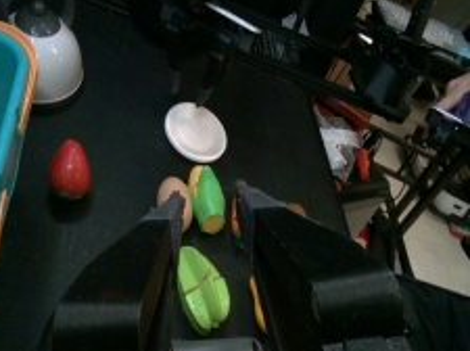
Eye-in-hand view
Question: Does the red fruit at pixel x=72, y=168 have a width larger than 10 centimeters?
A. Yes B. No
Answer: B

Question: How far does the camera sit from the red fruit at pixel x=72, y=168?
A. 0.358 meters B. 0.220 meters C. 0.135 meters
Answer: A

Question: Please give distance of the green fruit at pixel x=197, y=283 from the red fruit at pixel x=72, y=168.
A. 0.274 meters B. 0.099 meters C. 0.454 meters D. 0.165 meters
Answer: D

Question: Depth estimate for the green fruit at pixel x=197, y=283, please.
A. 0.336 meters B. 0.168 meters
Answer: A

